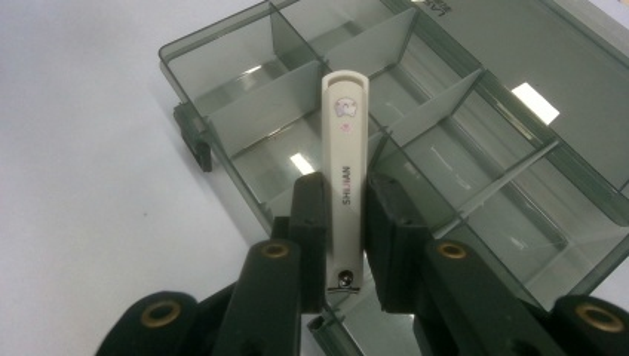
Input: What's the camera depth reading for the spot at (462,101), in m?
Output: Approximately 0.180 meters
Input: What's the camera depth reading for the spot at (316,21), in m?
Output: Approximately 0.202 meters
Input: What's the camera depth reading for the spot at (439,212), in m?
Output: Approximately 0.139 meters
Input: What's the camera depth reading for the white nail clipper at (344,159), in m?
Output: Approximately 0.087 meters
